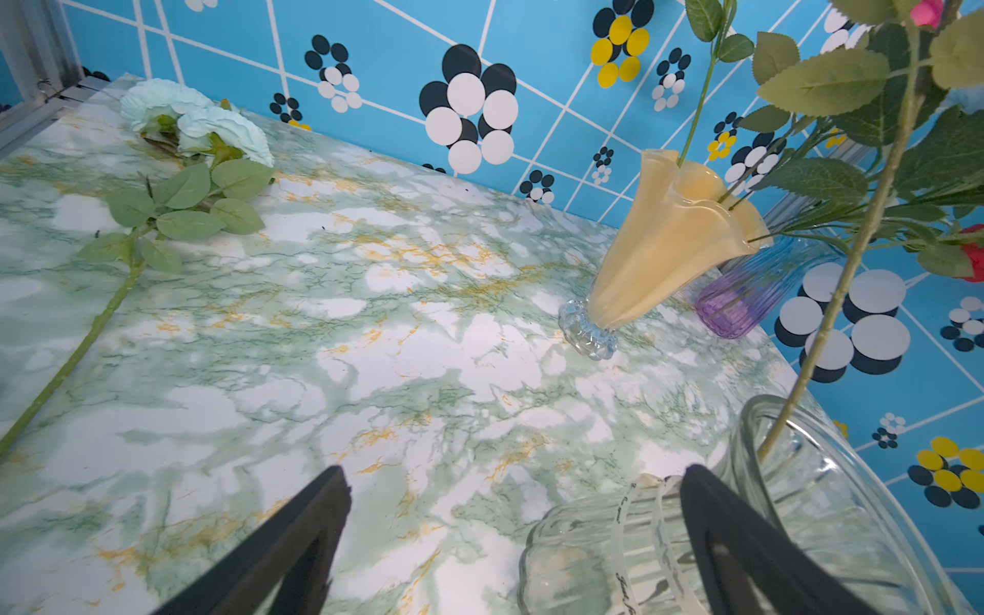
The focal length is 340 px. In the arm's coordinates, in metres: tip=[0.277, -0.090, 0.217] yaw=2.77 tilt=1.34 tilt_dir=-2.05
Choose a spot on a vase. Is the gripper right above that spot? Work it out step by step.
Vase: at (681, 233)
Spot straight below the gripper: (369, 608)
Gap right in the image ≈ 0.177 m
Gap up in the image ≈ 0.234 m
Image right, in the arm's axes = (cos(yaw), sin(yaw)) = (cos(2.77), sin(2.77)) = (-0.932, 0.363)
Image up, in the arm's axes = (-sin(yaw), cos(yaw)) = (-0.363, -0.932)
Move = gap right · image right + gap up · image up = 0.177 · (-0.932, 0.363) + 0.234 · (-0.363, -0.932) = (-0.250, -0.154) m
New position = tip + move = (0.277, -0.090) + (-0.250, -0.154) = (0.027, -0.244) m
Distance to move = √((-0.250)² + (-0.154)²) = 0.294 m
Lined up (within 0.02 m)? 0.294 ≥ 0.02, so no
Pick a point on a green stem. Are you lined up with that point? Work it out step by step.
Green stem: at (104, 316)
Spot straight below the gripper: (369, 608)
Gap right in the image ≈ -0.226 m
Gap up in the image ≈ 0.132 m
Image right, in the arm's axes = (cos(yaw), sin(yaw)) = (cos(2.77), sin(2.77)) = (-0.932, 0.363)
Image up, in the arm's axes = (-sin(yaw), cos(yaw)) = (-0.363, -0.932)
Move = gap right · image right + gap up · image up = -0.226 · (-0.932, 0.363) + 0.132 · (-0.363, -0.932) = (0.163, -0.205) m
New position = tip + move = (0.277, -0.090) + (0.163, -0.205) = (0.440, -0.295) m
Distance to move = √(0.163² + (-0.205)²) = 0.262 m
Lined up (within 0.02 m)? 0.262 ≥ 0.02, so no
